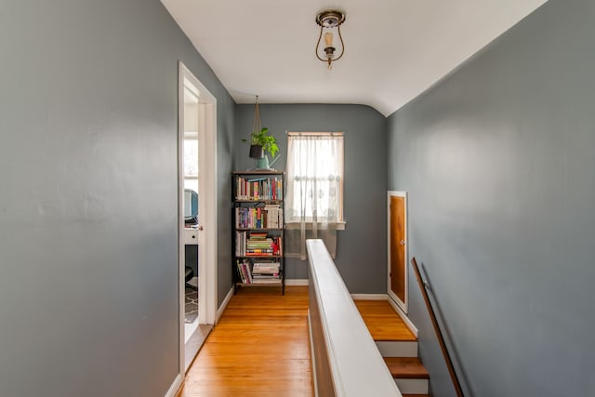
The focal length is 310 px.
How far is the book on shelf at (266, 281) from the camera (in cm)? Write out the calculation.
Endpoints: (252, 280), (281, 281)
True size ≈ 37.5 cm
Size in the image = √((281 - 252)² + (281 - 280)²) = 29 px
Depth = focal length · true size / size in the image = 310 · 37.5 / 29 = 400.9 cm
